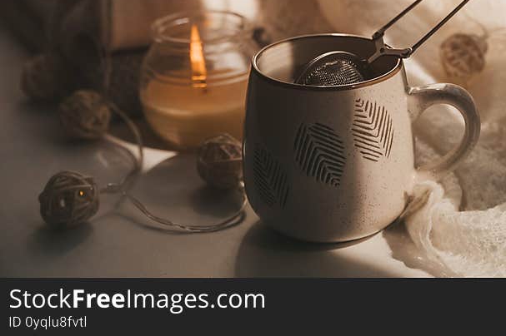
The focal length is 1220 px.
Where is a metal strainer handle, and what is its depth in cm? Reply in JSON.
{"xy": [461, 5], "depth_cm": 61.1}
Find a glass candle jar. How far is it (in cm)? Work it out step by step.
Position in the image: (195, 76)
Endpoints: (182, 146), (208, 12)
Apparent size = sqrt((208 - 182)^2 + (146 - 12)^2) = 136 px
True size ≈ 8.1 cm
Depth = focal length * true size / apparent size = 1220 * 8.1 / 136 = 72.7 cm
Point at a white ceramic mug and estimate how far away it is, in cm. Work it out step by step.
Position in the image: (337, 140)
Endpoints: (243, 162), (475, 109)
Apparent size = sqrt((475 - 243)^2 + (162 - 109)^2) = 238 px
True size ≈ 11.6 cm
Depth = focal length * true size / apparent size = 1220 * 11.6 / 238 = 59.5 cm
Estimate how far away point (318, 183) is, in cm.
59.2
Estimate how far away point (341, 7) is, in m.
0.773
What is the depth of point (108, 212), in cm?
67.0
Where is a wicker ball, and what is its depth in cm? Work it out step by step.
Position in the image: (68, 200)
Endpoints: (42, 217), (93, 182)
Apparent size = sqrt((93 - 42)^2 + (217 - 182)^2) = 62 px
True size ≈ 3.2 cm
Depth = focal length * true size / apparent size = 1220 * 3.2 / 62 = 63.0 cm
